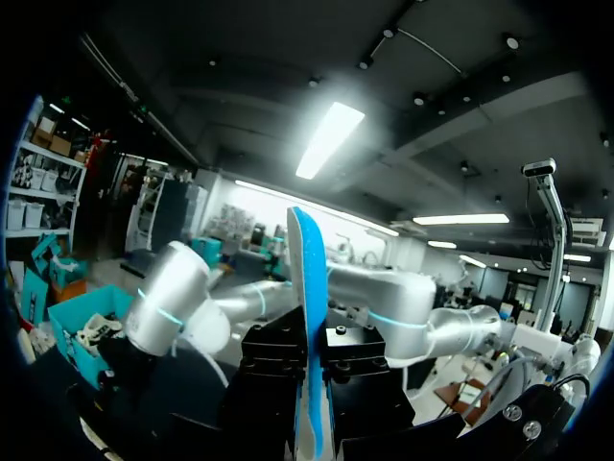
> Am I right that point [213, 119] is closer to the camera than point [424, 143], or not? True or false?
false
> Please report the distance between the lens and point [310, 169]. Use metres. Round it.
Looks like 3.3m.
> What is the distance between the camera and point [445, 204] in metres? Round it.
About 3.7m.
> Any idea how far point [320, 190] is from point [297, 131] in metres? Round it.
Around 2.2m.
